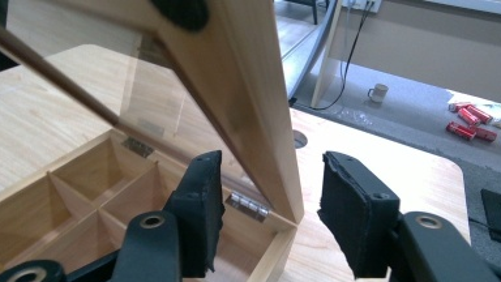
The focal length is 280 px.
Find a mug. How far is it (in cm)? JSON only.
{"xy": [377, 92], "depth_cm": 188.1}
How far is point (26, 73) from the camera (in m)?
0.535
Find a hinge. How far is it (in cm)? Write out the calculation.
Position in the image: (242, 203)
Endpoints: (229, 197), (266, 216)
Apparent size = √((266 − 229)² + (216 − 197)²) = 42 px
Physical size ≈ 3.7 cm
Depth = focal length × physical size / apparent size = 280 × 3.7 / 42 = 24.7 cm
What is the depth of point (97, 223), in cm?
24.0
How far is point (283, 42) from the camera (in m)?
2.539
